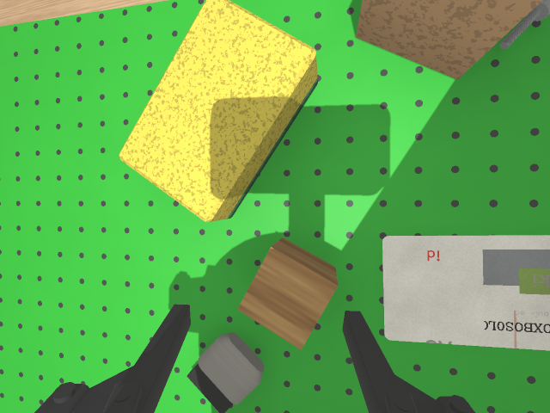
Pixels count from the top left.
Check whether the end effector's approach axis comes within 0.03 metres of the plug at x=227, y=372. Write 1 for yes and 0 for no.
0
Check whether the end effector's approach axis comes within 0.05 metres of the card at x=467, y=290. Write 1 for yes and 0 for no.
0
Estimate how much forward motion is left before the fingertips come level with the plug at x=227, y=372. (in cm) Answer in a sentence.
The forward distance from the fingertips along the gripper's axis to the plug at x=227, y=372 is 2.1 centimetres.
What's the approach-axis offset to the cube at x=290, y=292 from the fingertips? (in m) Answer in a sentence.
The cube at x=290, y=292 lies ahead of the gripper tips, along the gripper axis, by 0.010 metres.
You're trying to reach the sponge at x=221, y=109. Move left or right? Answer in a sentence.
To reach the sponge at x=221, y=109, the hand has to go left.
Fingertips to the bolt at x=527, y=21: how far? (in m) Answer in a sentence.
The bolt at x=527, y=21 sits 0.173 metres from the gripper's fingertips.
